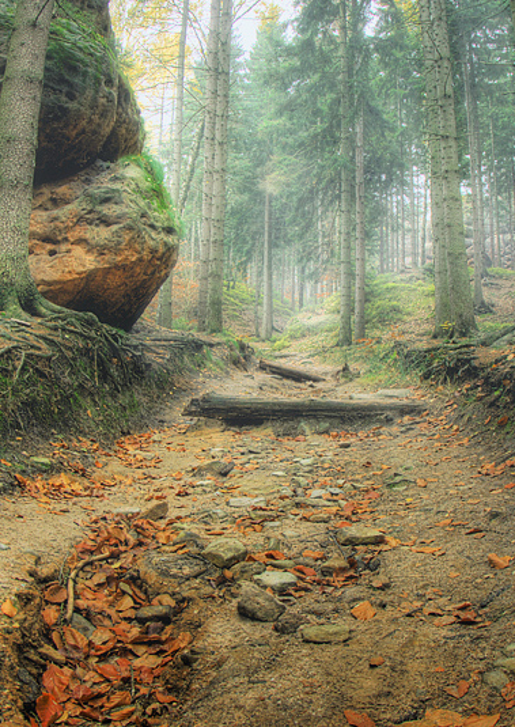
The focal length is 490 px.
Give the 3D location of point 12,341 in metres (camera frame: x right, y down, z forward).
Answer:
(-2.12, -0.19, 4.23)

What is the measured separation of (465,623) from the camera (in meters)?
2.00

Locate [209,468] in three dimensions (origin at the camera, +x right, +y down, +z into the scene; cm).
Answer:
(-44, 97, 453)

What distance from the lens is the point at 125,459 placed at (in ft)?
15.0

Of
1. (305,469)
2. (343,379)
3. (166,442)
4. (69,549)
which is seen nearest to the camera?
(69,549)

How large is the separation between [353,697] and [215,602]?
3.02 ft

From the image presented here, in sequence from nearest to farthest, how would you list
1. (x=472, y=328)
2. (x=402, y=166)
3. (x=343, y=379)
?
(x=472, y=328) < (x=343, y=379) < (x=402, y=166)

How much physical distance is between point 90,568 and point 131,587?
242mm

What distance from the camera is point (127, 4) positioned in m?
8.97

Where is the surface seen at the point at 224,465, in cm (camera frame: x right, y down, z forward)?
(-31, 96, 459)

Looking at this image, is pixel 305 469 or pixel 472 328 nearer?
pixel 305 469

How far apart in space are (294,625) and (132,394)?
444cm

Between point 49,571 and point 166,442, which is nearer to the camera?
point 49,571

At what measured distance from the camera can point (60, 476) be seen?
365cm

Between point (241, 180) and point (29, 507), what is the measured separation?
22285 mm

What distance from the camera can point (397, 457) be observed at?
15.0 ft

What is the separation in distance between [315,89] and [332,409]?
45.3 ft

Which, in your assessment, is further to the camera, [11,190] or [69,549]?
[11,190]

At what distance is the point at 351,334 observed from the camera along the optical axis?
16133mm

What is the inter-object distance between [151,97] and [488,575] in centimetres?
1433

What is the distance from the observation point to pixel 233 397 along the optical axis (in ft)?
22.1

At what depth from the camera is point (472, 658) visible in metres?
1.78

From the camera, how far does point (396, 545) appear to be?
9.31ft
